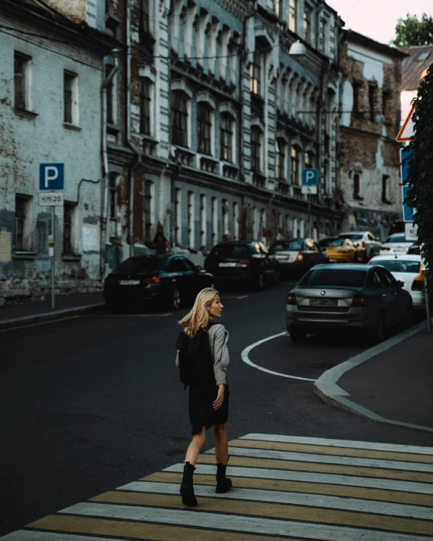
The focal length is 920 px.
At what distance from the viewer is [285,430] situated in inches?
377

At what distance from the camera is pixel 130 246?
3188 cm

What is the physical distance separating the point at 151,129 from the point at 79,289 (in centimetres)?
900

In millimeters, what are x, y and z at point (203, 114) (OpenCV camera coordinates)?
(-573, -6746, 39969)

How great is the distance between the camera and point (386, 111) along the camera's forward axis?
66.4 m

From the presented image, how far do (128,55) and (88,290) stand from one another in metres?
9.00

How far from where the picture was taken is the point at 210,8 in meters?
40.4

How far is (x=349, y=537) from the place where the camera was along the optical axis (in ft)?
18.7

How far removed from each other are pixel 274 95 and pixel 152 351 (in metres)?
35.3

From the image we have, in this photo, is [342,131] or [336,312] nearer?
[336,312]

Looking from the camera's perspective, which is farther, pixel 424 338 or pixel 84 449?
pixel 424 338

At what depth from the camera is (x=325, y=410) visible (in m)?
10.8

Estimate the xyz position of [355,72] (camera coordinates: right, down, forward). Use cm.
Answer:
(951, -1358, 6328)

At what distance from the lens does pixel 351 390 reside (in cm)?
1160

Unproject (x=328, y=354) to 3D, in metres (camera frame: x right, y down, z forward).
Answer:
(1.91, 1.43, 15.77)

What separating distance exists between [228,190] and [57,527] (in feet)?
120

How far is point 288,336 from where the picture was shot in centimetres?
1819

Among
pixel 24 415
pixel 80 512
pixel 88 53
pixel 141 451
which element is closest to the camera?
pixel 80 512

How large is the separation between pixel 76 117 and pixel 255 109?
63.0 ft

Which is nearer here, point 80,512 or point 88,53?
point 80,512

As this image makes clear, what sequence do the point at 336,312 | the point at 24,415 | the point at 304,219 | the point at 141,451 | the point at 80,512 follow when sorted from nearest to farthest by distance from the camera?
the point at 80,512 → the point at 141,451 → the point at 24,415 → the point at 336,312 → the point at 304,219

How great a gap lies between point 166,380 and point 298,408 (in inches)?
99.8

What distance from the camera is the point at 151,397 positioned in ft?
37.6
